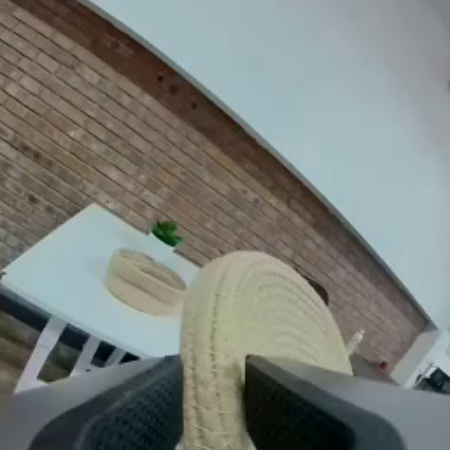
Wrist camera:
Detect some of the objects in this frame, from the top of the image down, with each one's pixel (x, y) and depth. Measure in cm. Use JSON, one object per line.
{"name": "green potted plant", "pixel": [165, 232], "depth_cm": 91.8}
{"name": "round woven tray", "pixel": [133, 277], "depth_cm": 57.8}

